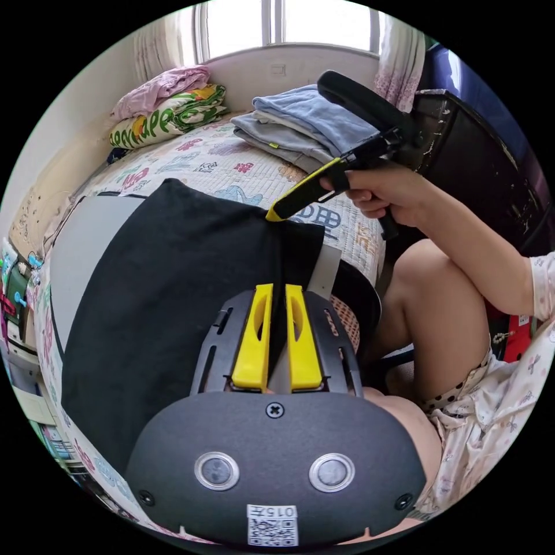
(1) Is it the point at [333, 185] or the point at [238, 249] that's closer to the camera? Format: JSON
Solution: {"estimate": "point at [333, 185]"}
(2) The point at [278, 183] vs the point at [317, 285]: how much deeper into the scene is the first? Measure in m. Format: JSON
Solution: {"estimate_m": 0.114}
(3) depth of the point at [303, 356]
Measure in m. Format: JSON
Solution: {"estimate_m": 0.071}
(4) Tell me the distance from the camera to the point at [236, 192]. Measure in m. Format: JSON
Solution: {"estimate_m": 0.304}
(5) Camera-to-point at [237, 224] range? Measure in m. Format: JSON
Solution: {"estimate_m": 0.225}
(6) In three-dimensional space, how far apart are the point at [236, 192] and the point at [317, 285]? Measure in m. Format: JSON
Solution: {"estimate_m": 0.260}
